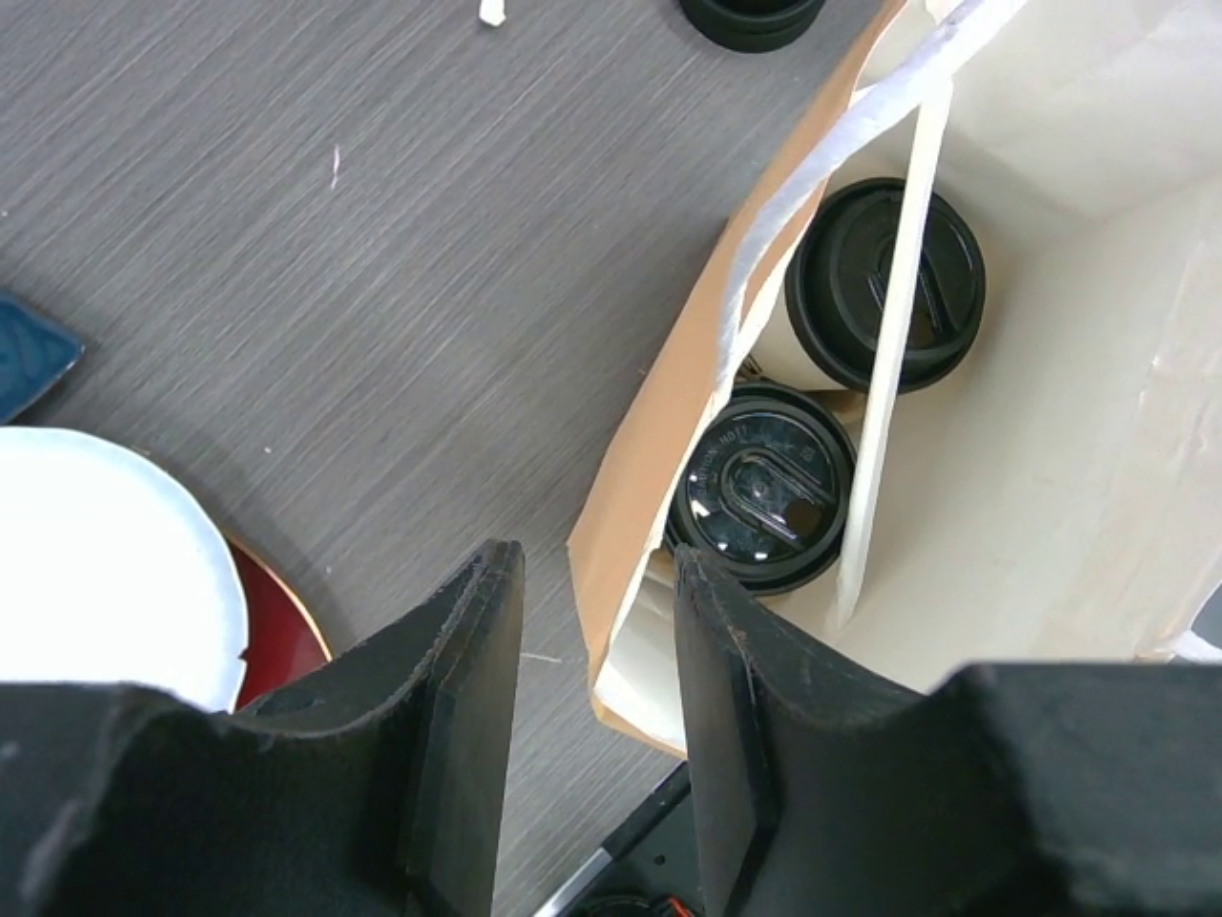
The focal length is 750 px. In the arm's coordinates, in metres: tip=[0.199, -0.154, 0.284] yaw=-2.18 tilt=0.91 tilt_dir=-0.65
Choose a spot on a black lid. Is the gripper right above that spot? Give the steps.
Black lid: pixel (837, 272)
Going straight down, the gripper lands at: (571, 511)
Gap right in the image ~ 0.101 m
Gap up in the image ~ 0.097 m
Image right, in the arm's axes = (cos(yaw), sin(yaw)) = (cos(-2.18), sin(-2.18)) = (-0.572, -0.820)
Image up, in the arm's axes = (-sin(yaw), cos(yaw)) = (0.820, -0.572)
Move = gap right * image right + gap up * image up = 0.101 * (-0.572, -0.820) + 0.097 * (0.820, -0.572) = (0.022, -0.138) m
Goal = tip + move = (0.199, -0.154) + (0.022, -0.138) = (0.221, -0.292) m
Distance to move = sqrt(0.022**2 + (-0.138)**2) = 0.140 m
Lined up (within 0.02 m)? 0.140 >= 0.02, so no
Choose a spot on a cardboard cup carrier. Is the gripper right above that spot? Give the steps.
Cardboard cup carrier: pixel (1033, 516)
Going straight down, the gripper lands at: (571, 511)
Gap right in the image ~ 0.148 m
Gap up in the image ~ 0.003 m
Image right, in the arm's axes = (cos(yaw), sin(yaw)) = (cos(-2.18), sin(-2.18)) = (-0.572, -0.820)
Image up, in the arm's axes = (-sin(yaw), cos(yaw)) = (0.820, -0.572)
Move = gap right * image right + gap up * image up = 0.148 * (-0.572, -0.820) + 0.003 * (0.820, -0.572) = (-0.082, -0.123) m
Goal = tip + move = (0.199, -0.154) + (-0.082, -0.123) = (0.117, -0.277) m
Distance to move = sqrt((-0.082)**2 + (-0.123)**2) = 0.148 m
Lined up (within 0.02 m)? 0.148 >= 0.02, so no
